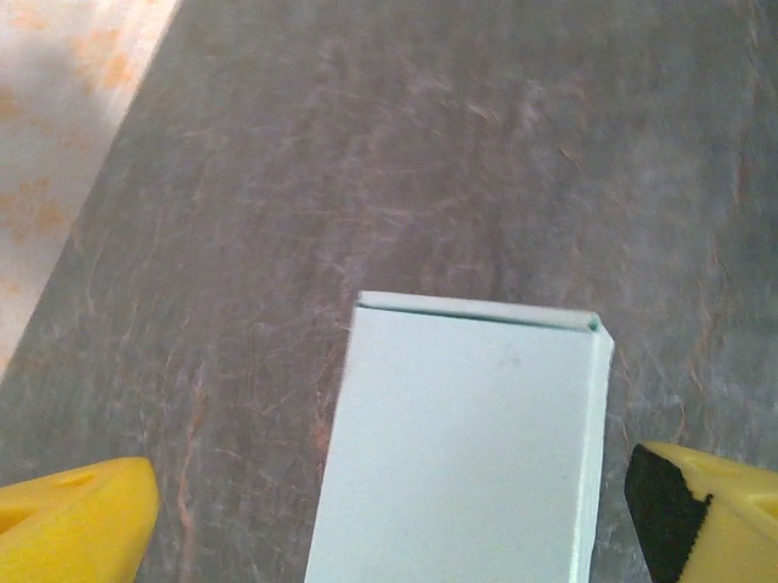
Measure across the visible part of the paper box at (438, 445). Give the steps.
Physical size ≈ 10.7 cm
Edges: (332, 436), (602, 461)
Apparent size = √((602 - 332)² + (461 - 436)²) = 271 px
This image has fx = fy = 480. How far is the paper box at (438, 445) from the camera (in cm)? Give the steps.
Distance = focal length · physical size / apparent size = 480 · 10.7 / 271 = 19.0 cm
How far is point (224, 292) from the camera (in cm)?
32.2
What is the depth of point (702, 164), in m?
0.199
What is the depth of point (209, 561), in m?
0.278
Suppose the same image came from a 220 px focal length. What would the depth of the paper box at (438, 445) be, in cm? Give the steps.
Distance = focal length · physical size / apparent size = 220 · 10.7 / 271 = 8.7 cm
